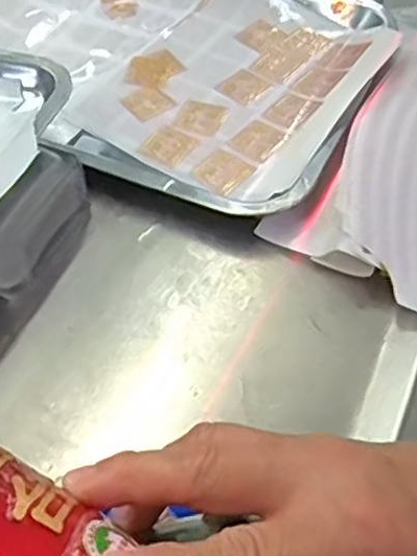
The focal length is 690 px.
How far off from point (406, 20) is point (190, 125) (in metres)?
0.23

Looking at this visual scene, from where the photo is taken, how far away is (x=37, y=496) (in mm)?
227

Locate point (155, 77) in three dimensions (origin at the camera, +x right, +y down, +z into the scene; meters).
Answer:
(-0.042, -0.159, 0.535)

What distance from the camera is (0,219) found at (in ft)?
1.26

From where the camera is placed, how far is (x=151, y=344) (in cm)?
39.5

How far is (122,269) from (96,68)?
208 mm

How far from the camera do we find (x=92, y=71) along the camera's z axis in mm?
545

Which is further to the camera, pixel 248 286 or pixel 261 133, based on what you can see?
pixel 261 133

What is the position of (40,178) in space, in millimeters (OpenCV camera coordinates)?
(-102, -61, 410)

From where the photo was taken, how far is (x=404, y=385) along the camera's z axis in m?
0.38

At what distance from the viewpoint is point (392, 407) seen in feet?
1.22

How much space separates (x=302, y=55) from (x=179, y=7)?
0.405ft

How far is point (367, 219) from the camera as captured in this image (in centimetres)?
41.9

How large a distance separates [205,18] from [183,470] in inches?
17.70

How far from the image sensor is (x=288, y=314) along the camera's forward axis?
1.339 feet

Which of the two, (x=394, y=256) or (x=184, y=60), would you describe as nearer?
(x=394, y=256)

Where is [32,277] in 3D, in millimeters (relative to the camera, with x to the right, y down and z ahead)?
(-106, 0, 413)

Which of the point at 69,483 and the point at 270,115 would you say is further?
the point at 270,115

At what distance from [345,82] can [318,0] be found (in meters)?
0.12

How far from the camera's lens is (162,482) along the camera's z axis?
242mm

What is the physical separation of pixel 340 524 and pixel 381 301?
8.08 inches

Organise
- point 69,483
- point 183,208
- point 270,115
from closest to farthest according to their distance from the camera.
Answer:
point 69,483
point 183,208
point 270,115

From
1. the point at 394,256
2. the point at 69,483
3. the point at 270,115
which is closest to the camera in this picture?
the point at 69,483
